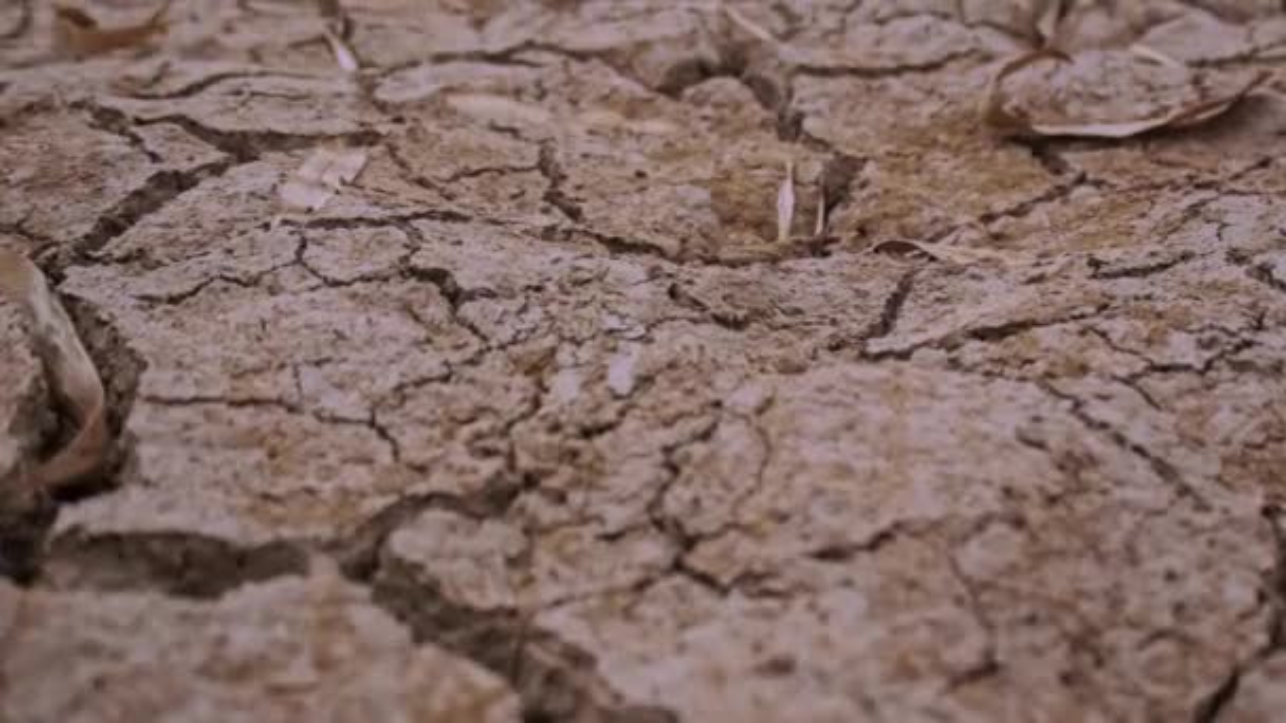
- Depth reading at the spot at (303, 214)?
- Looks like 0.507 meters.
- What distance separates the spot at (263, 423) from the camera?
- I'd say 0.441 meters.
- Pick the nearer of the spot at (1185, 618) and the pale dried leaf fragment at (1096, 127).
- Closer: the spot at (1185, 618)
